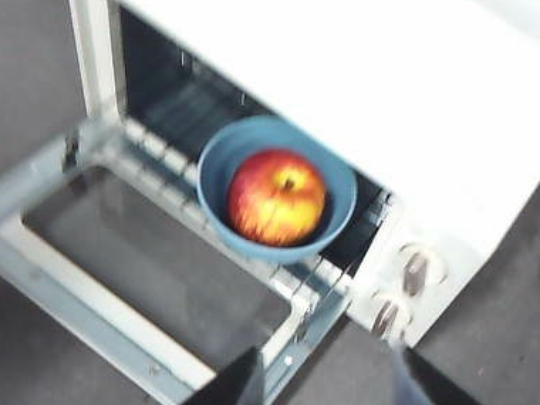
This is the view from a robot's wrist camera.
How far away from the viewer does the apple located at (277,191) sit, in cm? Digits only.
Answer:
45.7
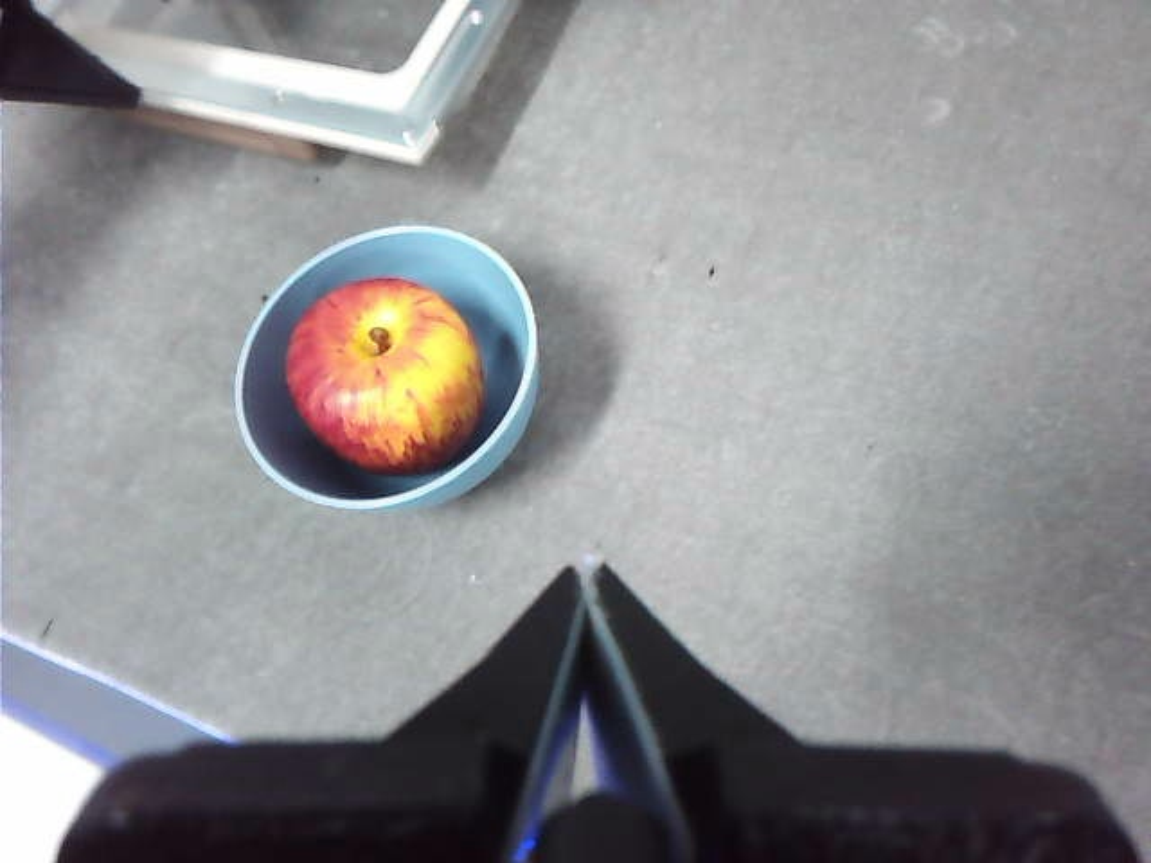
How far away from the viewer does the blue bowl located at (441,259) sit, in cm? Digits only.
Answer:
34.2
